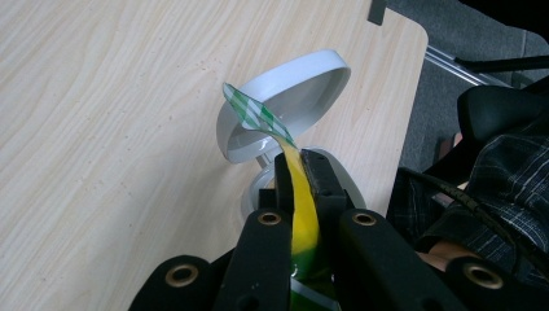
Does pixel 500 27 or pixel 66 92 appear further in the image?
pixel 500 27

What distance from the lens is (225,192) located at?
0.920 feet

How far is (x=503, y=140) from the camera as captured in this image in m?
0.266

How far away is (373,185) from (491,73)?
1.448m

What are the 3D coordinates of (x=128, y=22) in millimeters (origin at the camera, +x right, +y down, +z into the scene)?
(-165, -151, 316)

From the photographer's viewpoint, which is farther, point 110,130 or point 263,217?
point 110,130

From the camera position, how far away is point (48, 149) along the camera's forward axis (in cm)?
26.0

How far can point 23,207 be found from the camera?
0.796 feet

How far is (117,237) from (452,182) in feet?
1.745

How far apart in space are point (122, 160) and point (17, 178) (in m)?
0.086

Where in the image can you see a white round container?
[255,195]

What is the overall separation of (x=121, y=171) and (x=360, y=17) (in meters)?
0.359

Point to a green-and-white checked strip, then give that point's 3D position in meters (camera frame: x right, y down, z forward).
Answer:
(250, 113), at (-0.009, -0.015, 0.099)

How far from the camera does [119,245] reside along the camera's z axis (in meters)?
0.248

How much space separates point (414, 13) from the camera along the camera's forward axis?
1.360 m

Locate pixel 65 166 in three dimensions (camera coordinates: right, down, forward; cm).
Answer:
(-19.4, 1.0, 25.9)

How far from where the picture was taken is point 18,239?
0.235 m

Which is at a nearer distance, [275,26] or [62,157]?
[62,157]

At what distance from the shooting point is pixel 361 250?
61mm
